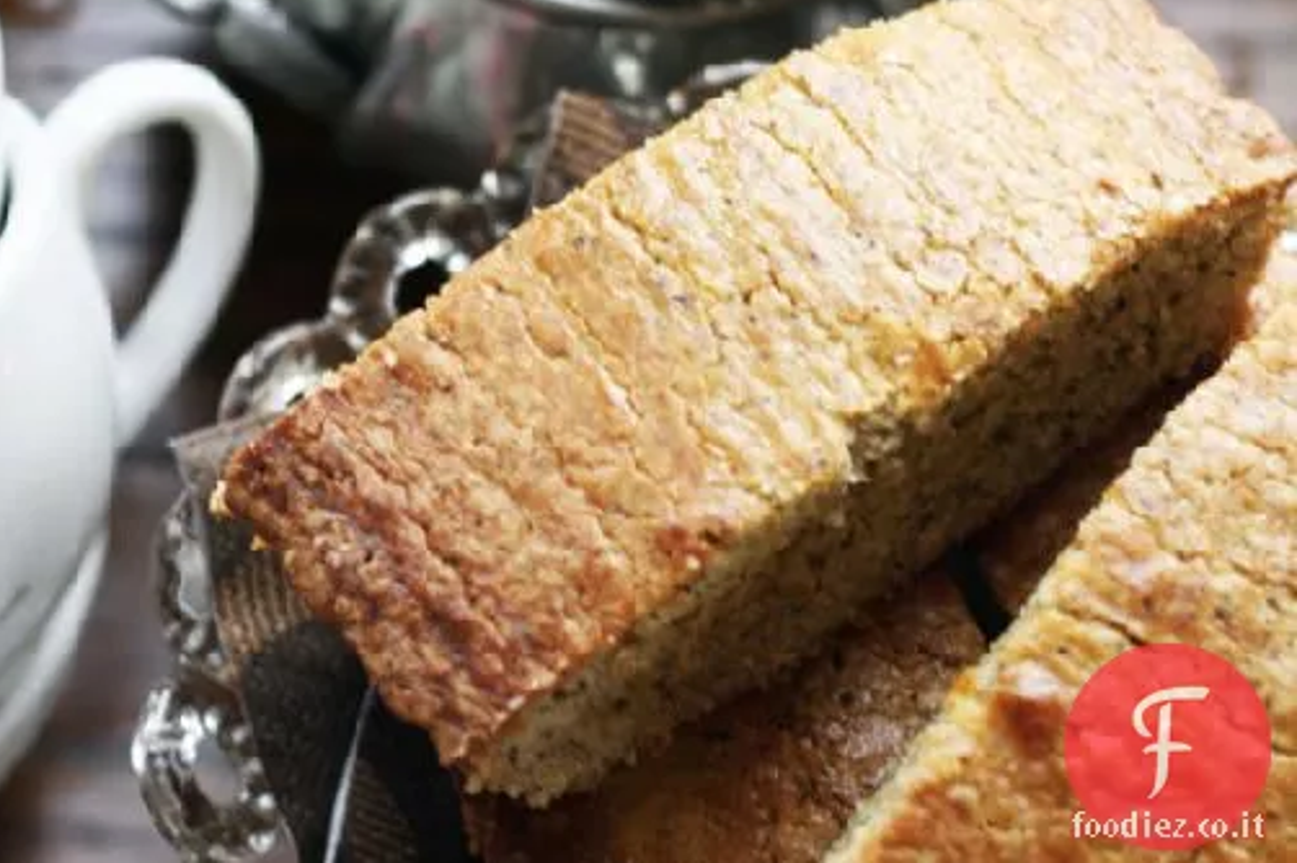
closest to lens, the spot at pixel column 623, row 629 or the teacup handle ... spot at pixel column 623, row 629
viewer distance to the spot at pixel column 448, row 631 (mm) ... 359
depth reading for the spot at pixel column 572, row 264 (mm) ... 375
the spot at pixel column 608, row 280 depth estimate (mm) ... 373
